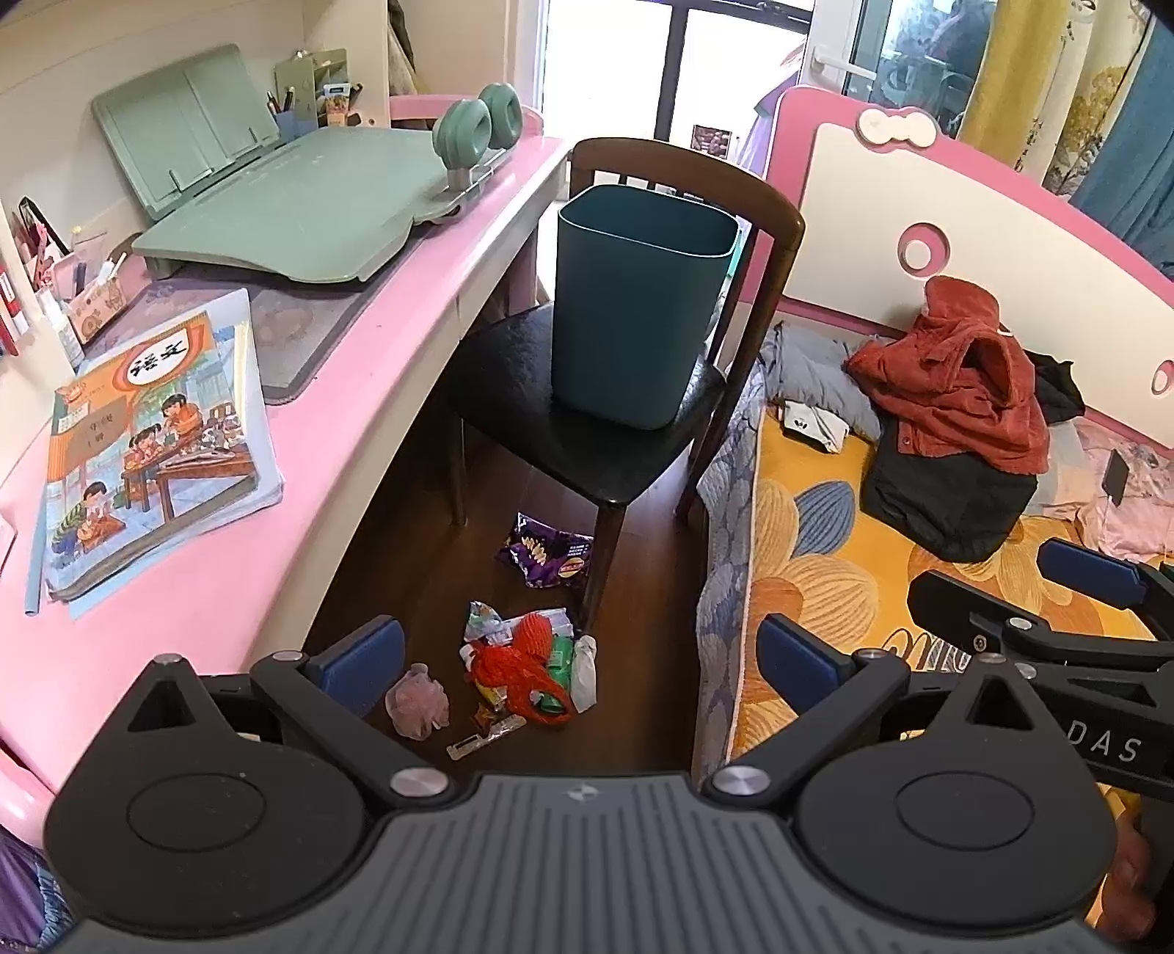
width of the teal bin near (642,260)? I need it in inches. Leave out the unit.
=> 7.9
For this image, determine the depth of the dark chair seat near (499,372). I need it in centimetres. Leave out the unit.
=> 85.7
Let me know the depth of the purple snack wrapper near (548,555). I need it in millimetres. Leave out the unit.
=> 1142
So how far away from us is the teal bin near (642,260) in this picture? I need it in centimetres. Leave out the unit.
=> 58.5
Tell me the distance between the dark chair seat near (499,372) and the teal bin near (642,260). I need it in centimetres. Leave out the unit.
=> 34.6
